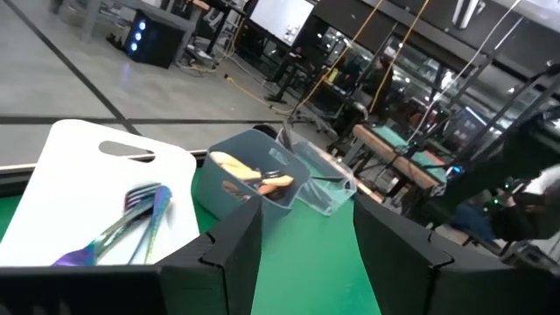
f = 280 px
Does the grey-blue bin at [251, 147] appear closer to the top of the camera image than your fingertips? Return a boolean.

True

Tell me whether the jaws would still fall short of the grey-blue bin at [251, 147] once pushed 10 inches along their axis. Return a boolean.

True

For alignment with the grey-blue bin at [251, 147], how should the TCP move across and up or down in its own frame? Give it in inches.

2.7 inches to the left, then 3.9 inches down

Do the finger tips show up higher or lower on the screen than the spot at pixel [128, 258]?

Higher

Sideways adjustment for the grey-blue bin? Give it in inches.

2.7 inches to the left

